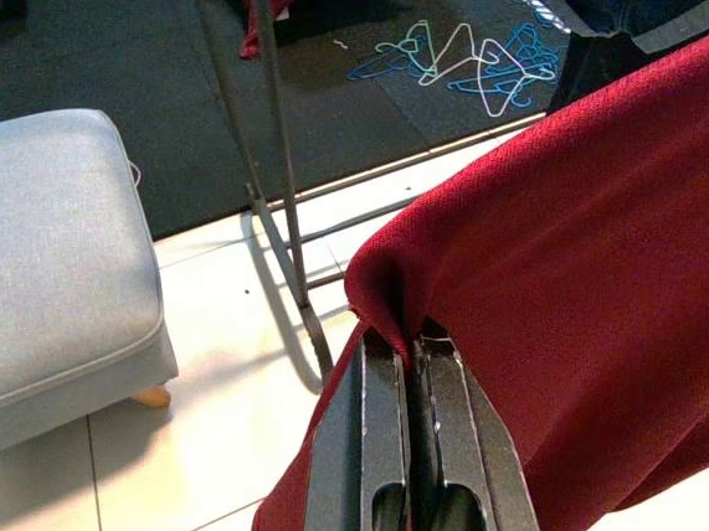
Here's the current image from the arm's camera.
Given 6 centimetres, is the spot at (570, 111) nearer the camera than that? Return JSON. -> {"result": false}
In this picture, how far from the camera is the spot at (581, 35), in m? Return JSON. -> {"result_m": 0.719}
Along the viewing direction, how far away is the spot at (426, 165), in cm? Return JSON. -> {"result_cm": 137.4}
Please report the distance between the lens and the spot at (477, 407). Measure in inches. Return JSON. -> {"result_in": 3.0}
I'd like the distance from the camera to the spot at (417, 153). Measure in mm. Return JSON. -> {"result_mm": 1400}
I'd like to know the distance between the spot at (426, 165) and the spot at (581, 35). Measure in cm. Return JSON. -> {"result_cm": 67.1}
